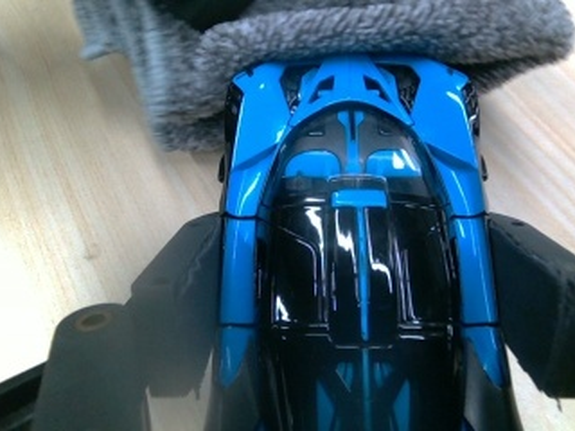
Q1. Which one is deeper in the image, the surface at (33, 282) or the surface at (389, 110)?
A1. surface at (33, 282)

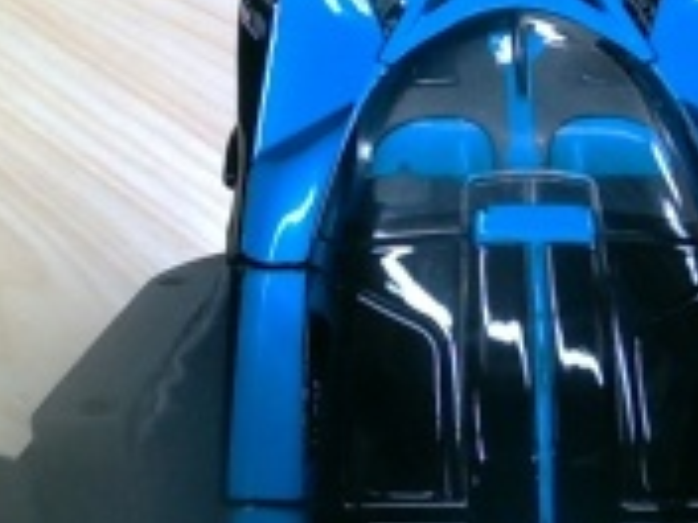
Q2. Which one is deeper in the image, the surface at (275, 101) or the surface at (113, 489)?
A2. surface at (275, 101)

